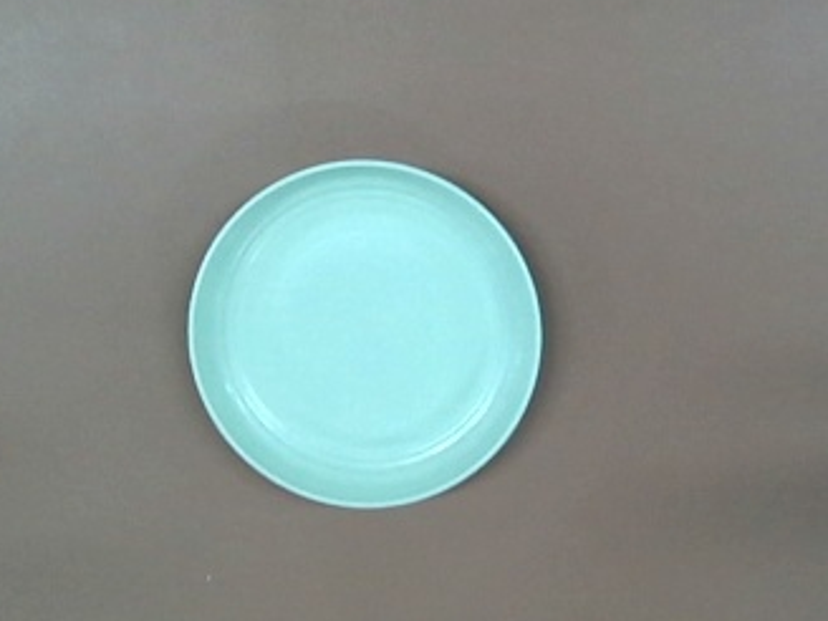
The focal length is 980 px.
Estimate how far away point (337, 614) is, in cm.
60.5
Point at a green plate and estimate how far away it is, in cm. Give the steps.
Pixel: (367, 337)
Edge pixels: (188, 334), (544, 334)
Apparent size = 544 - 188 = 356 px
Physical size: about 20.1 cm
Depth = focal length * physical size / apparent size = 980 * 20.1 / 356 = 55.3 cm
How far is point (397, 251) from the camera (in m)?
0.560
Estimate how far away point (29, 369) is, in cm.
58.1
